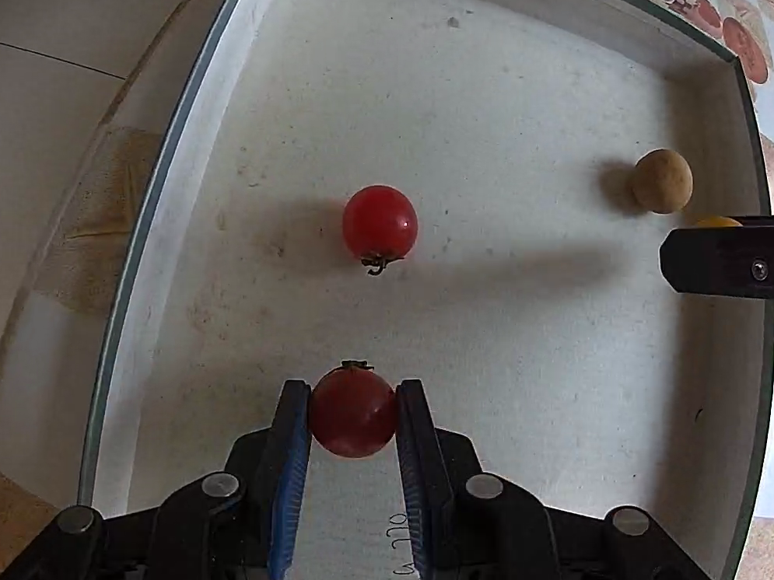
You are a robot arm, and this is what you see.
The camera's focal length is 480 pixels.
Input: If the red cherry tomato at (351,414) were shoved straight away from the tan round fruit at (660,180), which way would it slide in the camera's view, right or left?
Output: left
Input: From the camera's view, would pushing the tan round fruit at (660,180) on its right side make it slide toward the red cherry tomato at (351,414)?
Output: yes
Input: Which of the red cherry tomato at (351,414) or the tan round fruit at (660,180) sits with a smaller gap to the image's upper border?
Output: the tan round fruit
